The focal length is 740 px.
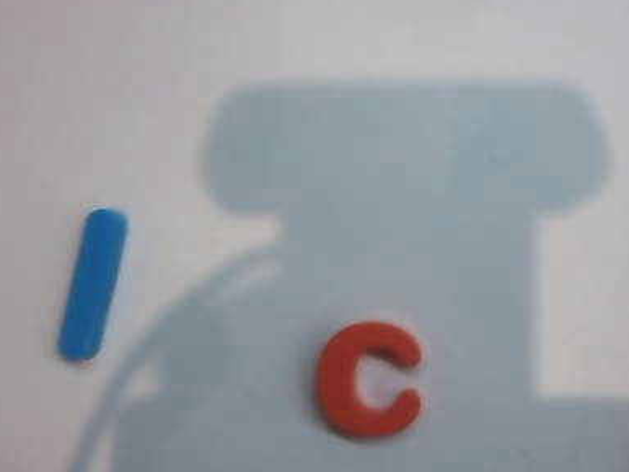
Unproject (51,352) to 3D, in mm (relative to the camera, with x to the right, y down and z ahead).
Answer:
(-55, 25, 161)

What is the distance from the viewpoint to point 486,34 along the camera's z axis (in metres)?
0.157

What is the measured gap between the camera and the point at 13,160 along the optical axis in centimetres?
16.7

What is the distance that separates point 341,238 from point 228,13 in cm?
5.4

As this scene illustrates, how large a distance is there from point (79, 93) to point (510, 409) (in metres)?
0.113

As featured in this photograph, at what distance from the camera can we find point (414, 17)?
0.523ft

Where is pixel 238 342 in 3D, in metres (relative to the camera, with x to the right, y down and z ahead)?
(-0.016, 0.022, 0.157)

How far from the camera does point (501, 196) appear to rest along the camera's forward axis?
15.3 centimetres

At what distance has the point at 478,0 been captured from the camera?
15.8cm

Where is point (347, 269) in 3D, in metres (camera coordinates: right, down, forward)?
(0.007, 0.007, 0.155)

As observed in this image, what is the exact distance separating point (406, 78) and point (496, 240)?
39mm

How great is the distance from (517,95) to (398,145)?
27 millimetres

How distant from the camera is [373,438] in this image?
0.151 metres

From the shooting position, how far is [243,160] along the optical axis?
161 millimetres

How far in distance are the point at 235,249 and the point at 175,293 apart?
16 mm

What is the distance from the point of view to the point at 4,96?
0.169 meters

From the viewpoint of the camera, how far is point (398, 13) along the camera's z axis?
0.160 meters

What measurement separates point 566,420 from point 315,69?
0.297 feet
